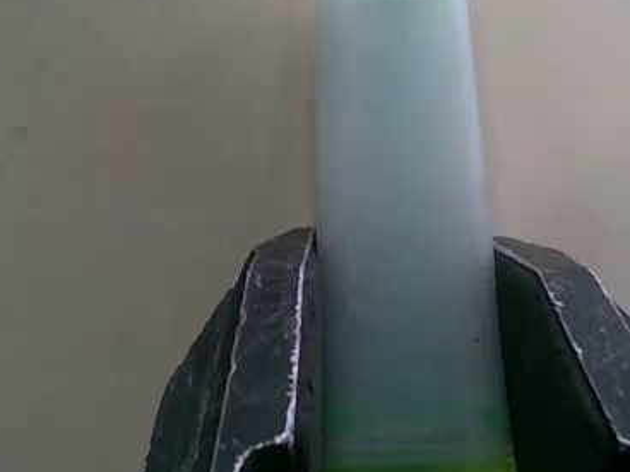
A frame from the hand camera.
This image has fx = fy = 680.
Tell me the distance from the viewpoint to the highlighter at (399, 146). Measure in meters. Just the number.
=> 0.094
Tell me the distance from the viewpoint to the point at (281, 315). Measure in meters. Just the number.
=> 0.072
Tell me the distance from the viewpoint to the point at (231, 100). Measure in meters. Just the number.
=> 0.112
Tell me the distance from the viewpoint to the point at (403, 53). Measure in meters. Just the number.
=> 0.099
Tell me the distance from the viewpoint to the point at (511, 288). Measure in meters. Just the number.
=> 0.082
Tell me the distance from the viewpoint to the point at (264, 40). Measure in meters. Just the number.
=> 0.115
